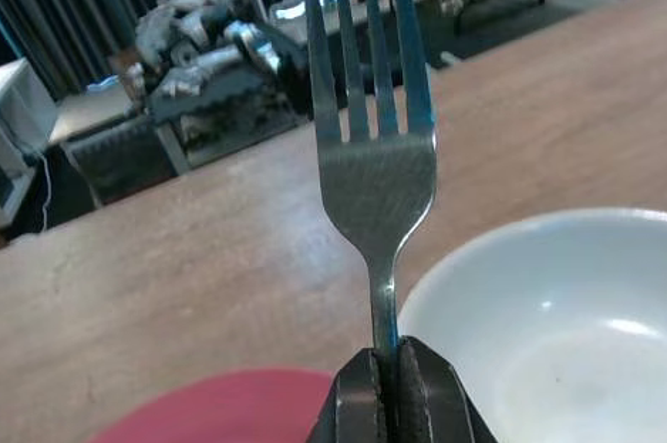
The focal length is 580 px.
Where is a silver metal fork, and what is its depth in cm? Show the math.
Location: (379, 169)
Opposite edges: (320, 171), (435, 161)
Apparent size = sqrt((435 - 320)^2 + (171 - 161)^2) = 115 px
Physical size ≈ 2.4 cm
Distance from the camera = focal length * physical size / apparent size = 580 * 2.4 / 115 = 12.1 cm
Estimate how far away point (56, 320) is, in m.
0.444
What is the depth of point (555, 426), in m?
0.239
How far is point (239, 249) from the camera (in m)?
0.447
